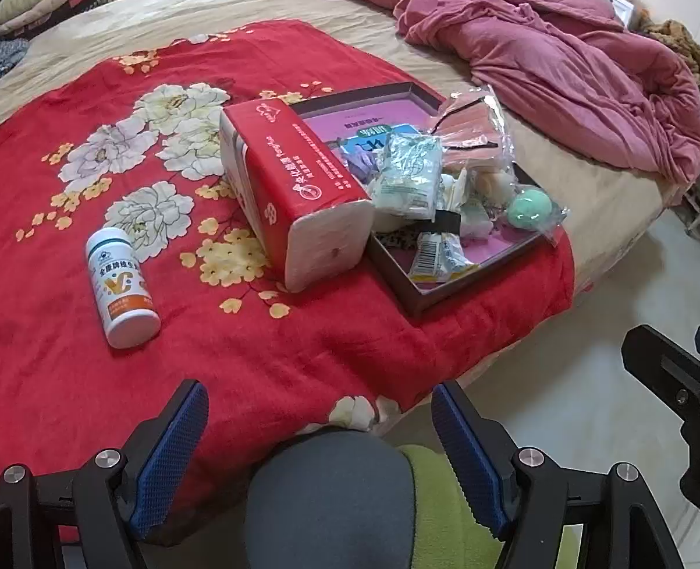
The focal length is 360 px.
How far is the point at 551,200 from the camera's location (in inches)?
13.85

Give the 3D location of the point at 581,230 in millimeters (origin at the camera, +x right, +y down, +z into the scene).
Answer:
(314, -73, 411)

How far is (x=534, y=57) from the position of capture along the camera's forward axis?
1.515ft

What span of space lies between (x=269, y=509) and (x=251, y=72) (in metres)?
0.615

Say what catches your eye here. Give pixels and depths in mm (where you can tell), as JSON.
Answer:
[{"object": "red tissue pack", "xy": [295, 186], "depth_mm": 257}, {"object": "bagged green sponge", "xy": [530, 210], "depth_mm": 336}, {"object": "white pill bottle", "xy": [120, 285], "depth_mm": 249}, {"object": "dark shallow box", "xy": [402, 290], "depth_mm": 300}, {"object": "bagged pink mask", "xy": [469, 129], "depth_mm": 311}, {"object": "red flowered blanket", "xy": [10, 334]}]

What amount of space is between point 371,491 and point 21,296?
383mm

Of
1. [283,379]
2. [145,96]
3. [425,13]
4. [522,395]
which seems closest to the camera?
[283,379]

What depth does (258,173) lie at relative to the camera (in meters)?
0.270

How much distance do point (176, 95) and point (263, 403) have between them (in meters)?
0.496

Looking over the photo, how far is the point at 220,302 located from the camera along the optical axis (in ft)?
0.950

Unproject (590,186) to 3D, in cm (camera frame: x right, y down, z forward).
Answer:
(38.0, -15.3, 45.7)

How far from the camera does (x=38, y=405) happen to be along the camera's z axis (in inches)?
8.29

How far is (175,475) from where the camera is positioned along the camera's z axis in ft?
0.276

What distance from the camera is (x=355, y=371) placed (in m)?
0.276

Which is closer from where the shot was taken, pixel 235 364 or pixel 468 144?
pixel 235 364

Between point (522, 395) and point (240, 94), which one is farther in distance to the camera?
point (522, 395)

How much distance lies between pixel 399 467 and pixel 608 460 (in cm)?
85.9

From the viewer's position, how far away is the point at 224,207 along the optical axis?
0.345 meters
